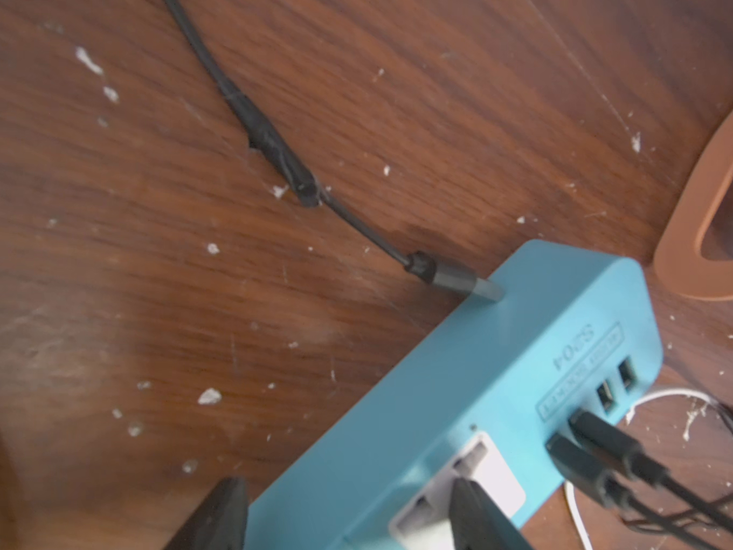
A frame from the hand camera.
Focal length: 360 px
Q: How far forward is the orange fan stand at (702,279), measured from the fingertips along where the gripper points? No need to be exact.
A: about 6 centimetres
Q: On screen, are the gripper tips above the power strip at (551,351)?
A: no
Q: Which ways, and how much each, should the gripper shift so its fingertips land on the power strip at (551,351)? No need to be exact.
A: right: 6 centimetres, up: 2 centimetres and forward: 2 centimetres
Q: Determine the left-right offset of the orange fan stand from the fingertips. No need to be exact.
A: right: 14 centimetres
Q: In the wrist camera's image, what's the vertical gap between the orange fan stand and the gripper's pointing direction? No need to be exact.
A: up: 2 centimetres
